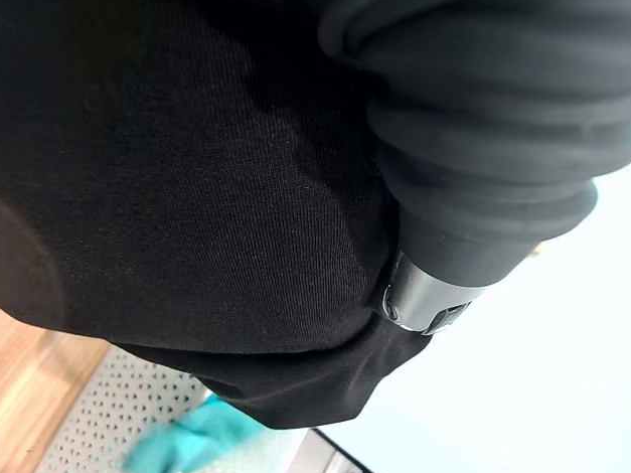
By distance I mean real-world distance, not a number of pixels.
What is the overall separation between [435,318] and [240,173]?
6.7 cm

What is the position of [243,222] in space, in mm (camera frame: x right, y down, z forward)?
(-18, -3, 76)

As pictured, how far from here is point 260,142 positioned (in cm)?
6.8

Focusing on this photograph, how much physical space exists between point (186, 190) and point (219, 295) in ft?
0.11

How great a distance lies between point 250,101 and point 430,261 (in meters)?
0.05

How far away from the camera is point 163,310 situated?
9.9cm

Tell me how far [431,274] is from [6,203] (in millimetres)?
118

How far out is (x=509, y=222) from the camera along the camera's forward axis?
2.41 inches

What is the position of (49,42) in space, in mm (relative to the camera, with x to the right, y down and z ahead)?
(-58, -42, 69)

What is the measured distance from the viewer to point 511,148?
50 mm

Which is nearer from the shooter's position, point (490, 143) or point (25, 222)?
point (490, 143)

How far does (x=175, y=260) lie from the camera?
0.284ft

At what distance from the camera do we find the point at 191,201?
0.252 feet

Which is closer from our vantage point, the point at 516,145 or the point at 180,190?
the point at 516,145

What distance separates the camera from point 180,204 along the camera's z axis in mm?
78

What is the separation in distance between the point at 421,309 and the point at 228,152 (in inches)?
2.49

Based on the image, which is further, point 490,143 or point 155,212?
point 155,212

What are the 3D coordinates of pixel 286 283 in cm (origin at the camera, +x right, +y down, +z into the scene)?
(-0.8, 1.3, 8.5)

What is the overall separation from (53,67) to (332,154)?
0.219 ft

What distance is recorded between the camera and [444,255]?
0.222 ft

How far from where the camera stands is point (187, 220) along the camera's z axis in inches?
3.15
